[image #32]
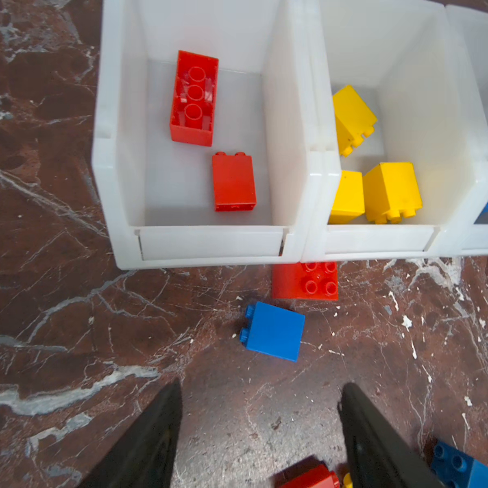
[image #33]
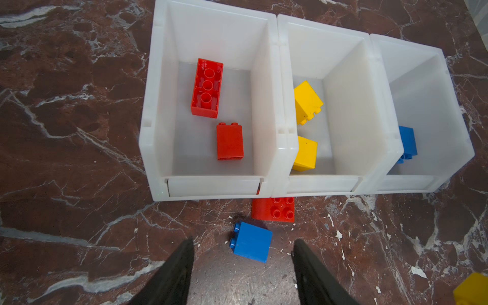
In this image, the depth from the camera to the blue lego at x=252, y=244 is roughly 8 inches.
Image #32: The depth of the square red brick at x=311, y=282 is 8 inches.
